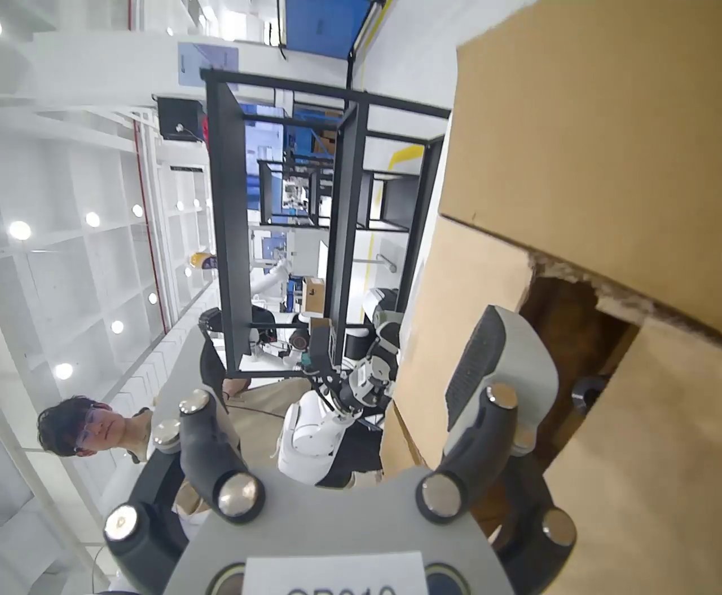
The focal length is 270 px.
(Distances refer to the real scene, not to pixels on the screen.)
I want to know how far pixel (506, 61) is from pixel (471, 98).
Estimated: 3.6 centimeters.

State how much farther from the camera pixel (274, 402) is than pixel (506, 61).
About 75.7 centimeters.

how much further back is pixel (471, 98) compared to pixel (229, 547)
by 12.2 centimeters

